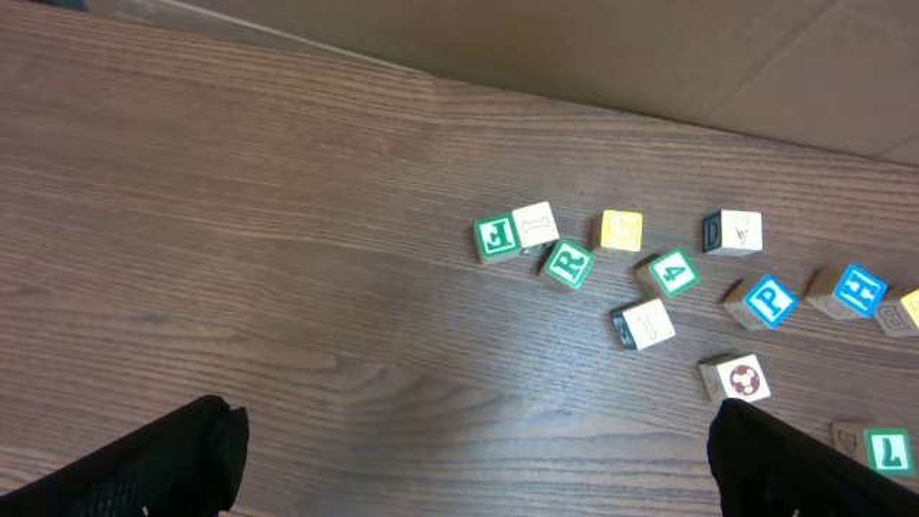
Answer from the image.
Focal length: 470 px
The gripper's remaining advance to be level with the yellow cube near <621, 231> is 258 millimeters.
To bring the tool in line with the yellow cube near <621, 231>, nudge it right.
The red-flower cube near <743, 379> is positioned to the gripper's right.
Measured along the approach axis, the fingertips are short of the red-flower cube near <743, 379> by 191 millimeters.
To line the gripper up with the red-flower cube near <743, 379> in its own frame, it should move 204 millimeters to the right and 153 millimeters down.
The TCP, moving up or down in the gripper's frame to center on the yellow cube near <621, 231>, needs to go 65 millimeters down.
